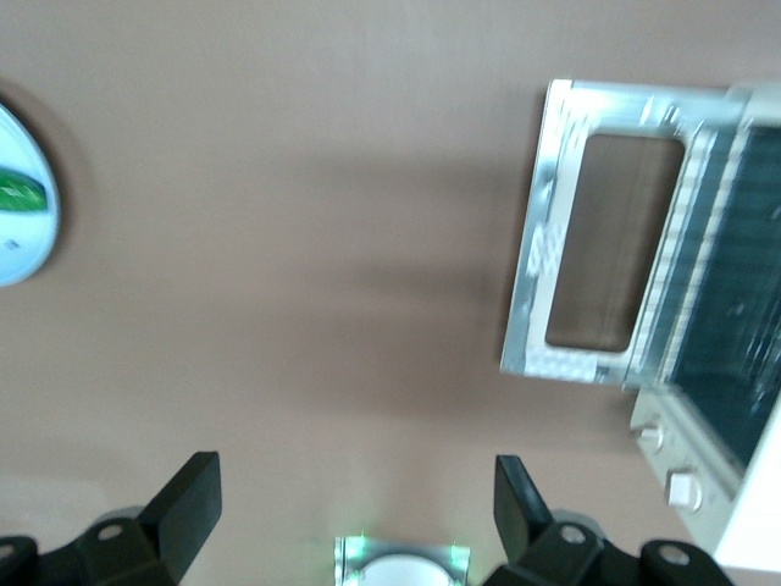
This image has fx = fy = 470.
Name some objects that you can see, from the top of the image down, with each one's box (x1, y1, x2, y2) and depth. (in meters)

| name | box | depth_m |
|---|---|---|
| white toaster oven | [502, 81, 781, 571] | 0.493 |
| light blue plate | [0, 105, 60, 286] | 0.530 |
| green vegetable | [0, 167, 48, 212] | 0.490 |

